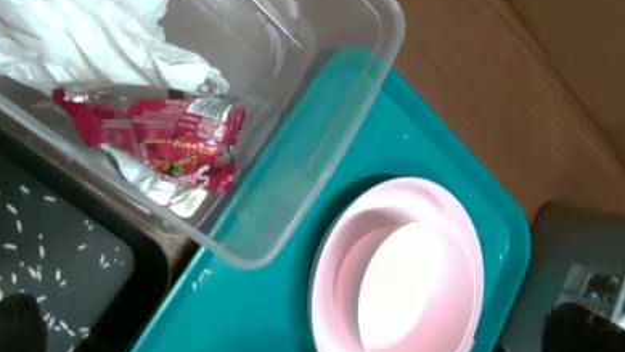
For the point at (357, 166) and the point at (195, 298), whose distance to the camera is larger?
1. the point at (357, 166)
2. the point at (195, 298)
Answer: 1
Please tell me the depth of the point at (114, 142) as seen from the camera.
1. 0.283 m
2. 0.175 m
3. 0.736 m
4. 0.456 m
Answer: 1
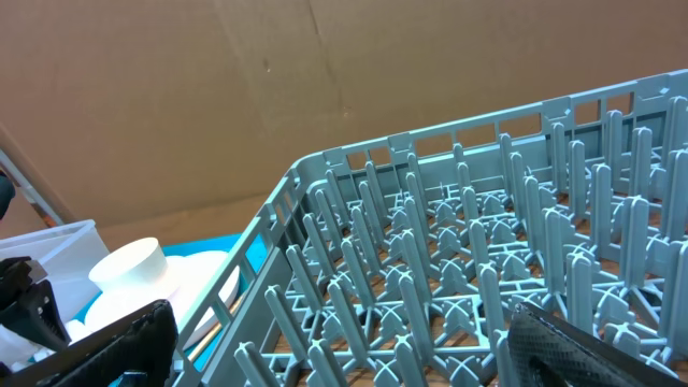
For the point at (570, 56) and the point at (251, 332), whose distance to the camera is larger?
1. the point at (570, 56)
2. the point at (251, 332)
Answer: 1
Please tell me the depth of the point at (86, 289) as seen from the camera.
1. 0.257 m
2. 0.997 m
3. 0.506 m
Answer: 3
